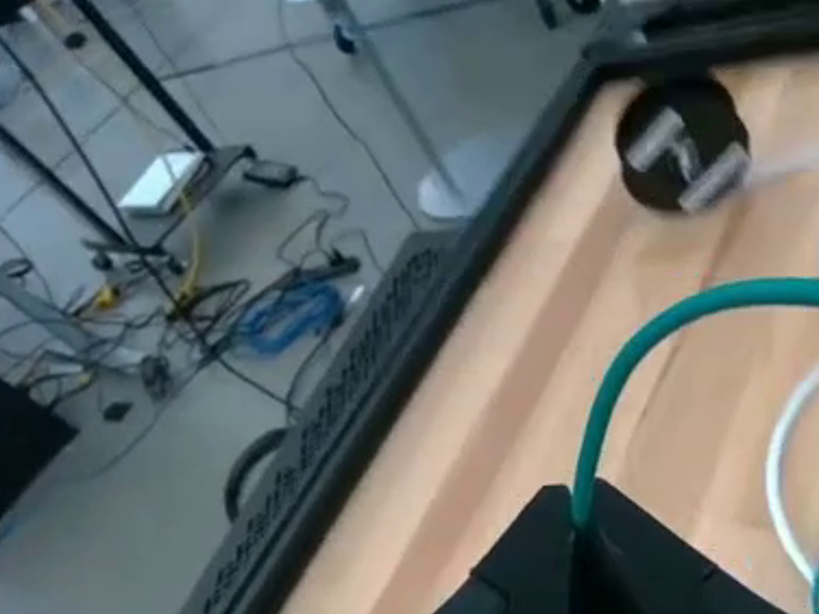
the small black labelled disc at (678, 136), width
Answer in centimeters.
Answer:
approximately 6.6 cm
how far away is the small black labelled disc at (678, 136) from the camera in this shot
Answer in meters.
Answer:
approximately 0.363 m
